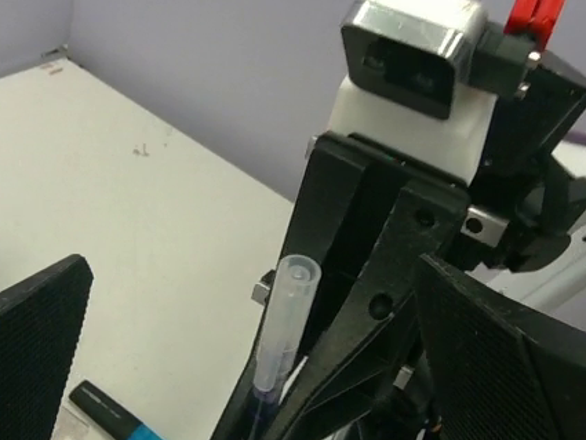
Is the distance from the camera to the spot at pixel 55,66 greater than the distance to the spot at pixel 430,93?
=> yes
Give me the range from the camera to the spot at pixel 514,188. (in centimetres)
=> 29.0 cm
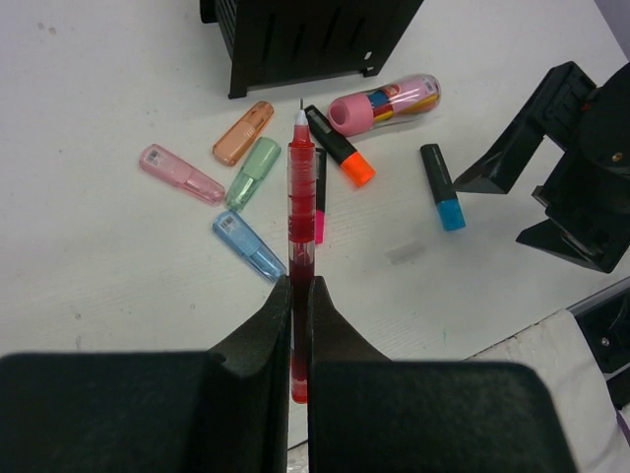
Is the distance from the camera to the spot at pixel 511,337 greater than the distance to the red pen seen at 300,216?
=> yes
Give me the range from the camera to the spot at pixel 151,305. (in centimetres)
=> 34.0 cm
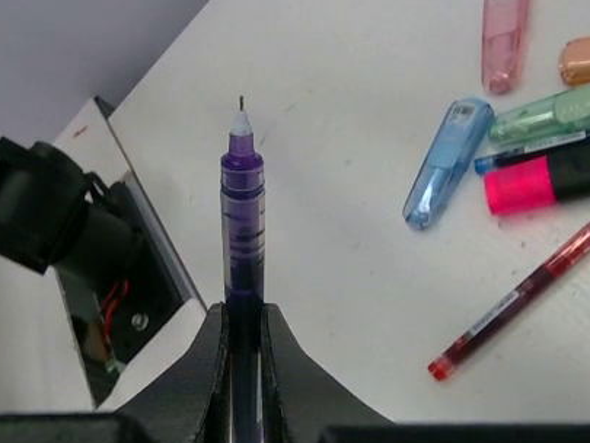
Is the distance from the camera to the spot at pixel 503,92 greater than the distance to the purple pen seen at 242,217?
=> yes
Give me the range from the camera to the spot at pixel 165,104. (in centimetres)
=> 60.3 cm
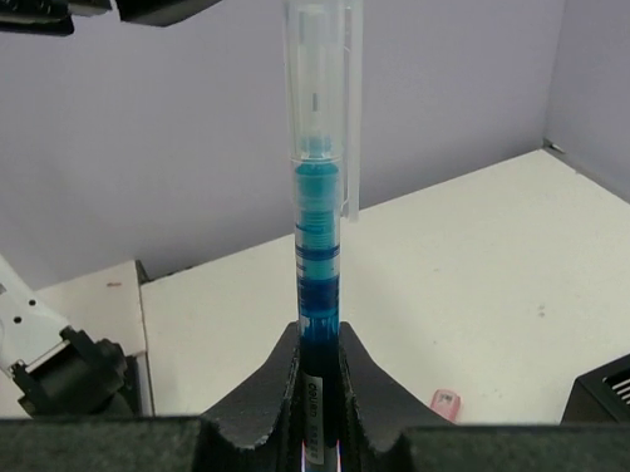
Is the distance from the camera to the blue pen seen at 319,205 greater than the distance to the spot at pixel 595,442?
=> yes
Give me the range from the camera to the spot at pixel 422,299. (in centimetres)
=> 62.0 cm
